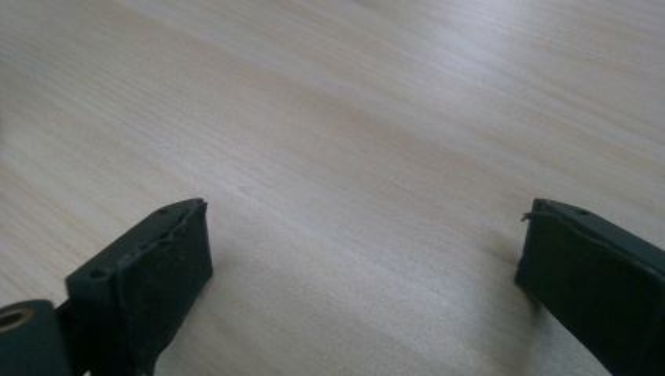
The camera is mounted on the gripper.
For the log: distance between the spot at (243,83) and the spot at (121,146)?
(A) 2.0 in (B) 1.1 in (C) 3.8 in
(A) 2.0 in
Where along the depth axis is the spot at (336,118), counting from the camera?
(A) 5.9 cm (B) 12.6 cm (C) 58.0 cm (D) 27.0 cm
(B) 12.6 cm
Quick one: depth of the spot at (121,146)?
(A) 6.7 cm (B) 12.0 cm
(B) 12.0 cm
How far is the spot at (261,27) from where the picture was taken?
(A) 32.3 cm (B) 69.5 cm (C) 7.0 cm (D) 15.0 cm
(D) 15.0 cm
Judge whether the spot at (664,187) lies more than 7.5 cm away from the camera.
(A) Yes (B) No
(A) Yes
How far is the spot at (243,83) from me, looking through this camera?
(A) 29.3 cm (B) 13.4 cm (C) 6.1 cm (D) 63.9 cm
(B) 13.4 cm
